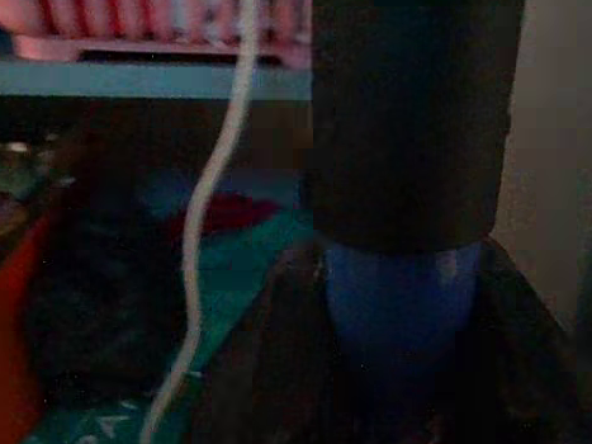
Operator: Compute the norm of the vector from the surface at (349, 244) to the surface at (511, 316).
1. 2.3 cm
2. 7.2 cm
3. 1.3 cm
4. 4.1 cm
Robot: 1
Operator: From where the camera sits, does the surface at (25, 339) lie nearer than the surface at (511, 316)?
1. No
2. Yes
Robot: 1
Operator: What depth would a depth sensor at the camera report for the surface at (25, 372)?
1. 72.2 cm
2. 45.6 cm
Robot: 2
Operator: how far away is the surface at (349, 244) from the camera in this shot
1. 6.2 cm
2. 11.8 cm
Robot: 1
Operator: Please identify which of the surface at (386, 397) and the surface at (95, 241) is nearest the camera.
1. the surface at (386, 397)
2. the surface at (95, 241)
Robot: 1
Operator: Estimate the camera's range to the surface at (88, 374).
1. 48.6 cm
2. 88.3 cm
Robot: 1
